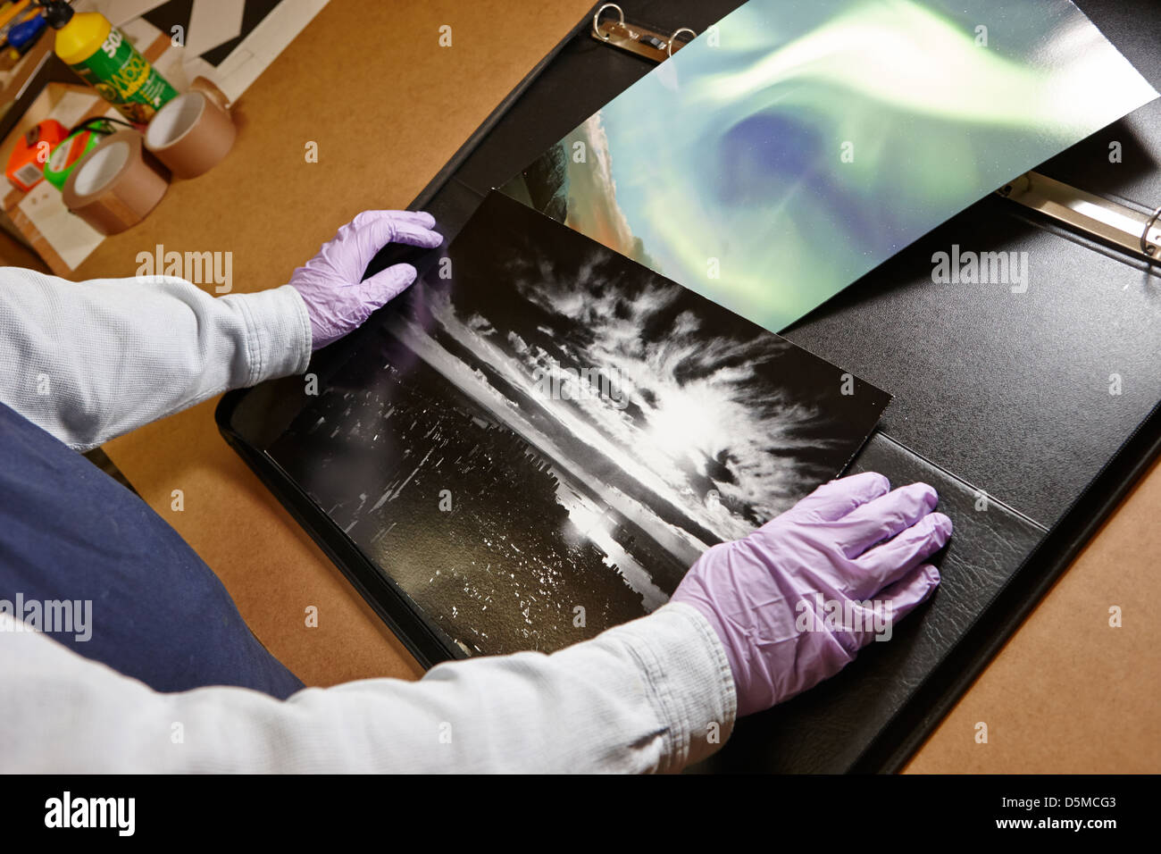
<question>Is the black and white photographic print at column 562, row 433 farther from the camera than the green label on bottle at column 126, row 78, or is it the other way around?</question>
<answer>The green label on bottle.</answer>
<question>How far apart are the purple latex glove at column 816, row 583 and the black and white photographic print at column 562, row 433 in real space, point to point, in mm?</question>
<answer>215mm.</answer>
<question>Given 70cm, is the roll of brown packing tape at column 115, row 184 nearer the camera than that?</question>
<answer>No.</answer>
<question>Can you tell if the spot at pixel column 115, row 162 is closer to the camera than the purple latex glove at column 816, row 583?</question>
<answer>No.</answer>
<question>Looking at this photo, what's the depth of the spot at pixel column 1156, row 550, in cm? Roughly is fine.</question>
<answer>57cm.</answer>
